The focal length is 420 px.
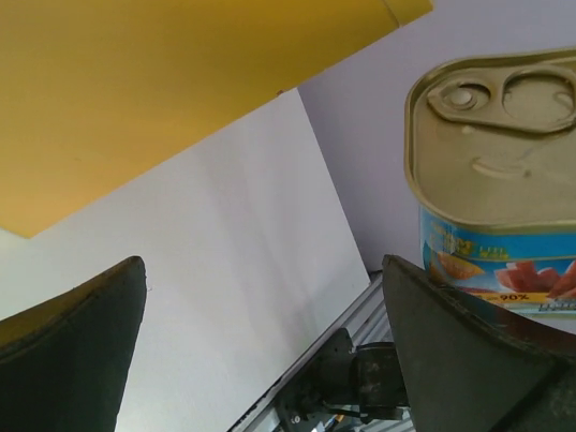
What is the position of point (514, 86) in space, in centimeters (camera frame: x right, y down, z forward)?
(5.6, -3.2, 10.5)

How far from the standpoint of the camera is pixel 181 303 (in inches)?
17.68

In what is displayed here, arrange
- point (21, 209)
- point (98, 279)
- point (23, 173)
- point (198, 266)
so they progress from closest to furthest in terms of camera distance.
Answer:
point (98, 279) < point (23, 173) < point (21, 209) < point (198, 266)

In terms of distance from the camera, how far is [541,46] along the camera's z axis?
615mm

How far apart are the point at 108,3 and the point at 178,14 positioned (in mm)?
26

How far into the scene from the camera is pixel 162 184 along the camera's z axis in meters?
0.47

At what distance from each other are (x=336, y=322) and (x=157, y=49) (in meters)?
0.57

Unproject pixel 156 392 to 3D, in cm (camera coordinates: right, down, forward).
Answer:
(-12.8, 17.1, 39.7)

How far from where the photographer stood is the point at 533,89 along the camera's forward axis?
4.08 inches

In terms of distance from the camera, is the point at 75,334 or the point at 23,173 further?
the point at 23,173

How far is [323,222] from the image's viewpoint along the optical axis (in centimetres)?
72.2

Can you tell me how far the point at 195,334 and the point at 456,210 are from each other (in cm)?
40.6

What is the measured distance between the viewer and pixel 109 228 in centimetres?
40.5

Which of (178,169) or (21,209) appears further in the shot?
(178,169)

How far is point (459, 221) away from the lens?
9.2cm

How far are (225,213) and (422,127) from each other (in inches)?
17.60

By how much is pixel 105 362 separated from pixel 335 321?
1.925ft

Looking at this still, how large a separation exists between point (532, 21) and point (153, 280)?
0.63 m

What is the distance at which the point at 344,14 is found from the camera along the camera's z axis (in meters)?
0.15

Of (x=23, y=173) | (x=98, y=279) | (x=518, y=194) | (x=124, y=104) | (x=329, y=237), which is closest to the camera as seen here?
(x=518, y=194)

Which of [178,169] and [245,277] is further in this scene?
[245,277]

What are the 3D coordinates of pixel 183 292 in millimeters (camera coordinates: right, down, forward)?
(-115, 84, 454)

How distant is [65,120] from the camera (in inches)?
8.22
